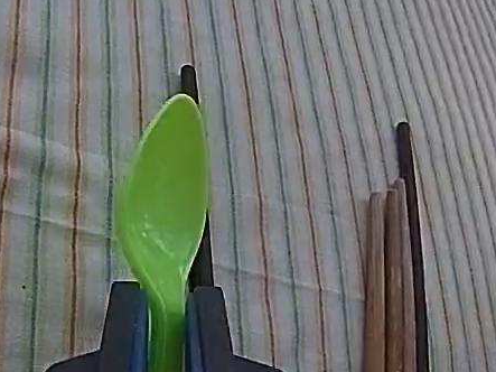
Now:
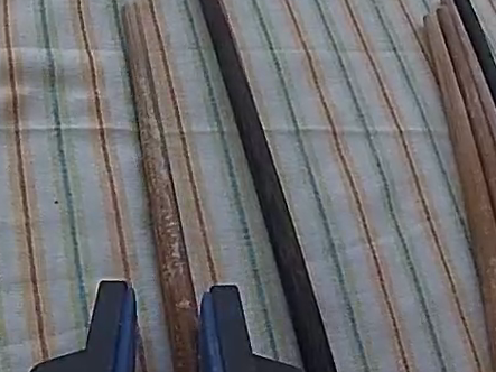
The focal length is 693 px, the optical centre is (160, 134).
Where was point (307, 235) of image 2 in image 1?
hidden
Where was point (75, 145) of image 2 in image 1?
[49, 238]
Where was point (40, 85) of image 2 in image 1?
[29, 173]
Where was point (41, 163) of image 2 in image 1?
[17, 247]
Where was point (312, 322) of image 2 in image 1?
out of view
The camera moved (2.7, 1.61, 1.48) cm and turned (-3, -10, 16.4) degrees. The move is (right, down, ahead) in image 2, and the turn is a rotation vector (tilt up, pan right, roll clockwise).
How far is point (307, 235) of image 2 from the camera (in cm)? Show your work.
In image 1: hidden, so can't triangulate
Depth ≈ 14.7 cm
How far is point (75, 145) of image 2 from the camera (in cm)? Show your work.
In image 1: (49, 238)
Lens distortion: small
With the camera's turn undone = (49, 238) rotated by (3, 10, -16.4) degrees = (198, 210)
Parallax in x = 198 - 75 = 123 px
Pixels from centre = 198 - 160 = 38 px
Depth = (focal length × move right - pixels from centre × move ahead) / parallax = (693 × 2.7 - 38 × 1.48) / 123 = (1871.1 - 56.24) / 123 = 1814.86 / 123 = 14.8 cm
